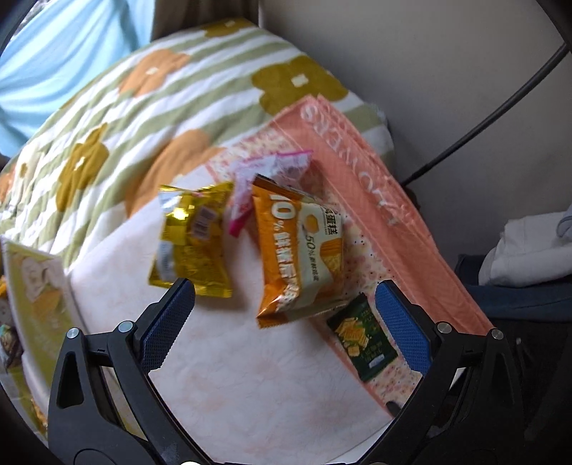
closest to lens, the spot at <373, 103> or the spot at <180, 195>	the spot at <180, 195>
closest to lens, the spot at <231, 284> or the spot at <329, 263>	the spot at <329, 263>
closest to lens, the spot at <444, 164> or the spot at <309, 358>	the spot at <309, 358>
